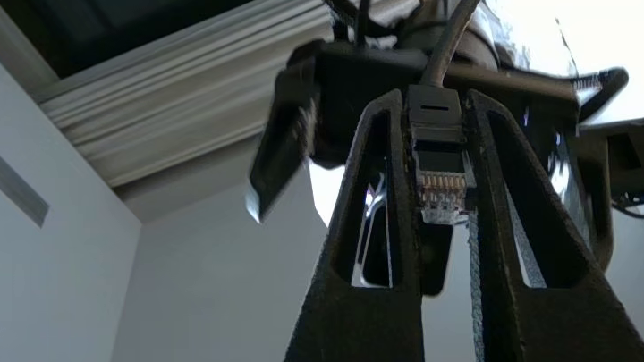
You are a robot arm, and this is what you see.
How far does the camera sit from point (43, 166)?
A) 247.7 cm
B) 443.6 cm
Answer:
A
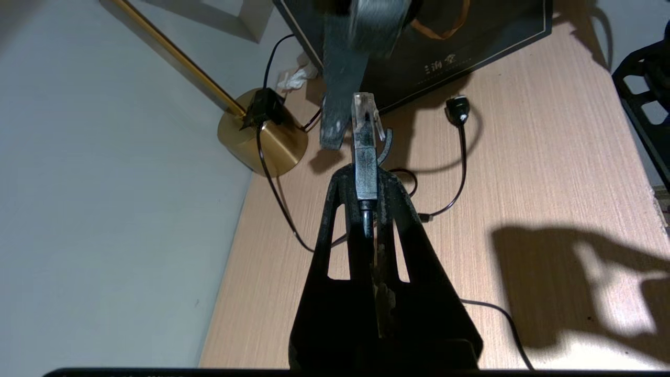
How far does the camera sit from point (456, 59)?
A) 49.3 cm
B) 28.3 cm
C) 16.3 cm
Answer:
A
